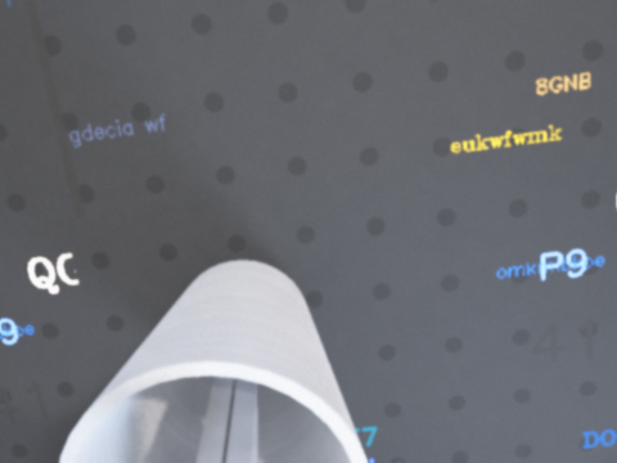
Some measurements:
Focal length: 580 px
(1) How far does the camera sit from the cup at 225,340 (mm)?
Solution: 130mm
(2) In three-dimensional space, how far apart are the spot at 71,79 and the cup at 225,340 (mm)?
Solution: 114mm
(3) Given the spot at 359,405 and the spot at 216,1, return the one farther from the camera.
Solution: the spot at 359,405
